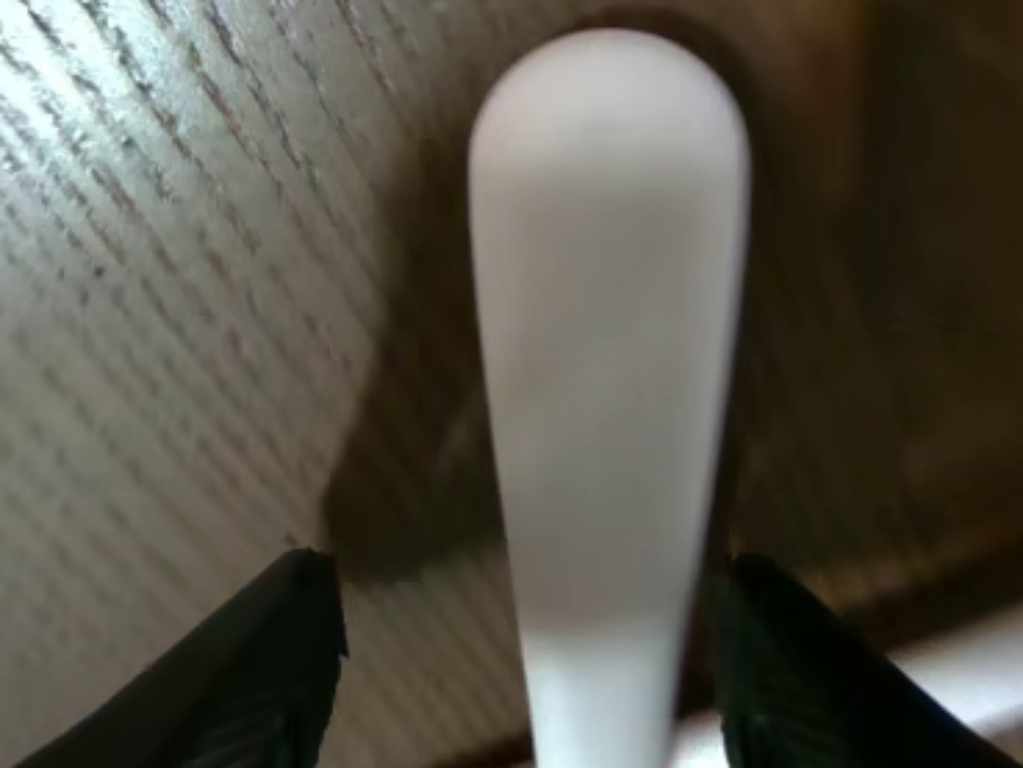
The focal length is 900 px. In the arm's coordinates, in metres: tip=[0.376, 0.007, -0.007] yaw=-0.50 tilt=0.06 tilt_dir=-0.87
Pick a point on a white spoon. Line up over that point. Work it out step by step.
White spoon: at (608, 145)
Where the gripper would land: (502, 599)
Gap right in the picture: about 0.008 m
Gap up in the picture: about 0.051 m
Picture right, in the arm's axes = (cos(yaw), sin(yaw)) = (cos(-0.50), sin(-0.50)) = (0.878, -0.479)
Picture up, in the arm's axes = (-sin(yaw), cos(yaw)) = (0.479, 0.878)
Move = gap right * picture right + gap up * picture up = 0.008 * (0.878, -0.479) + 0.051 * (0.479, 0.878) = (0.031, 0.041) m
Goal = tip + move = (0.376, 0.007) + (0.031, 0.041) = (0.407, 0.048) m
Length of the move = sqrt(0.031^2 + 0.041^2) = 0.051 m
Lined up before moving (within 0.02 m)? 0.051 >= 0.02, so no
